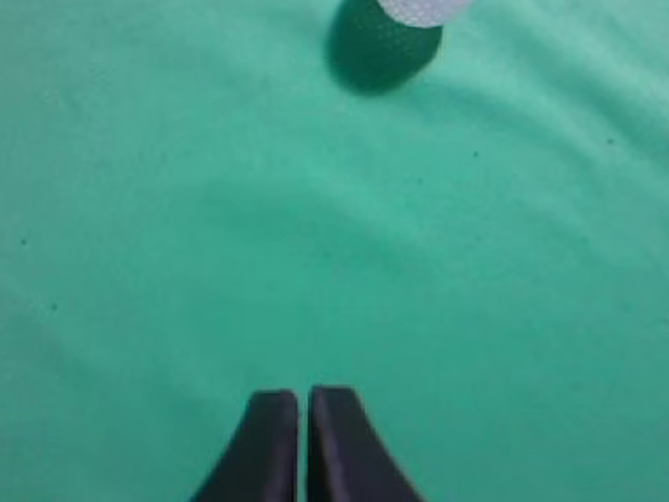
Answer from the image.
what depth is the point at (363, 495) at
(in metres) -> ~0.090 m
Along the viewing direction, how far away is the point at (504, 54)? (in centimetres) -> ~33.7 cm
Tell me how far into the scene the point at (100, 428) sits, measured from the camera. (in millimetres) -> ~272 mm
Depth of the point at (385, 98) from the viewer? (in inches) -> ~12.7 in
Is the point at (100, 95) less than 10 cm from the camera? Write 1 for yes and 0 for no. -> 0
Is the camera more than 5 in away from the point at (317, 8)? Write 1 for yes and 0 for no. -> 1
